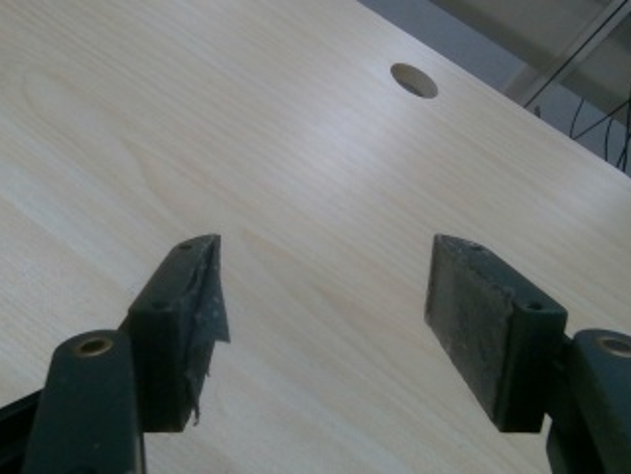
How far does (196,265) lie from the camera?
0.278ft

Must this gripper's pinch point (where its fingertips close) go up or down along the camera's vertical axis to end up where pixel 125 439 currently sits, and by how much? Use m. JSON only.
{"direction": "down", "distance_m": 0.017}

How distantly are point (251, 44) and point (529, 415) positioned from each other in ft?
1.096

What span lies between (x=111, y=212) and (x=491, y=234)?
10.05 inches

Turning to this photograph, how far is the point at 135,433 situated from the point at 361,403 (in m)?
0.170

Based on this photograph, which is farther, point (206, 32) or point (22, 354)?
point (206, 32)

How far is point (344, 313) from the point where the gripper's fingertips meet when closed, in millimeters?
123

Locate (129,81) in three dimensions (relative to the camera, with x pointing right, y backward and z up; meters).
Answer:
(-0.118, -0.263, 0.098)

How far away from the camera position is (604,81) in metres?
1.457

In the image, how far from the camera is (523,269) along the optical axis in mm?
311

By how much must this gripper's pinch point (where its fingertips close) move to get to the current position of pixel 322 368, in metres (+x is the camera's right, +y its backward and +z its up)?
(0.002, -0.094, -0.056)

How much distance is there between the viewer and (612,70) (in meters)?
1.432

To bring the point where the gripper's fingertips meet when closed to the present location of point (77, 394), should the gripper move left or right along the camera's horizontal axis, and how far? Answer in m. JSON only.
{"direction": "left", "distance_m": 0.032}

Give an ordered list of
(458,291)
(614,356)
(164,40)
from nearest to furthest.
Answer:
1. (614,356)
2. (458,291)
3. (164,40)

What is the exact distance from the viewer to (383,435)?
0.200 meters

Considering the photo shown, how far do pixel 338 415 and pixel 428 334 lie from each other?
76 mm

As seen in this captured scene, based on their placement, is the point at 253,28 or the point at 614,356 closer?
the point at 614,356

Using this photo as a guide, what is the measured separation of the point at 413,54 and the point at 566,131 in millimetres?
1413

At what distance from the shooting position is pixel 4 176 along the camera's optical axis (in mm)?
196

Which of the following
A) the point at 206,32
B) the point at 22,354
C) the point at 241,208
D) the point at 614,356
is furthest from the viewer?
the point at 206,32

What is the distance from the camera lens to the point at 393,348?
0.229 meters

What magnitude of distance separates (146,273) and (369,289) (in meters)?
0.121

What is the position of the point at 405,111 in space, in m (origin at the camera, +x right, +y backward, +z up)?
(0.076, -0.371, 0.107)

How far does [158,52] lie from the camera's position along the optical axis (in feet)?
0.953

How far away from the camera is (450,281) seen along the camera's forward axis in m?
0.094

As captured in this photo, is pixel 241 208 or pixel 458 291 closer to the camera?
pixel 458 291

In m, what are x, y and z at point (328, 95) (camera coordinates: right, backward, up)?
(0.010, -0.339, 0.111)
